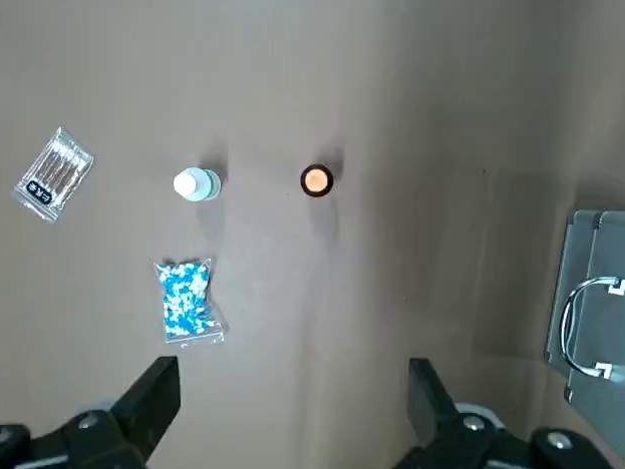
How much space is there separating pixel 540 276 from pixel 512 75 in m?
0.310

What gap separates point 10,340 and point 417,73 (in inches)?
30.50

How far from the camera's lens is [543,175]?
587 millimetres

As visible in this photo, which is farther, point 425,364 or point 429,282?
point 429,282

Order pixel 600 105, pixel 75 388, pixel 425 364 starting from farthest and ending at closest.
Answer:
pixel 75 388 > pixel 600 105 > pixel 425 364

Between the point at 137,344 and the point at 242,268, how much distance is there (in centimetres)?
21.5

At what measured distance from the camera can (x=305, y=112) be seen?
1.929ft

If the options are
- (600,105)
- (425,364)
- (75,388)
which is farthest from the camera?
(75,388)

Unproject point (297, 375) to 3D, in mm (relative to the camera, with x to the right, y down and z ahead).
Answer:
(-25, 229, 629)

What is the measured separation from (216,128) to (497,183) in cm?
43.7

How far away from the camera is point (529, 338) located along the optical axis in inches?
24.11

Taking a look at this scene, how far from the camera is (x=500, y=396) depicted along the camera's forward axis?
0.623 metres

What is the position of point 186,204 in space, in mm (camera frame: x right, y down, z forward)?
(-197, -46, 608)

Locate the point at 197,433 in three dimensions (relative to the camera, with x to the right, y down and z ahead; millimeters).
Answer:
(-193, 333, 644)

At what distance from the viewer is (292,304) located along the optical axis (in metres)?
0.618

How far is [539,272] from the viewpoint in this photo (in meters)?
0.602

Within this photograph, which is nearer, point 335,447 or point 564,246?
point 564,246

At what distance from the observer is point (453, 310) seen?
24.07 inches

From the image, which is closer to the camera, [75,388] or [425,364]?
[425,364]

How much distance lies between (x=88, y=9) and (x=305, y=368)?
64.1cm

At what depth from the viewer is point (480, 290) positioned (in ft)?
1.992

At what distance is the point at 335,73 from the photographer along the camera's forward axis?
0.581 meters

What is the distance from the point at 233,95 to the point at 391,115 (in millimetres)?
241
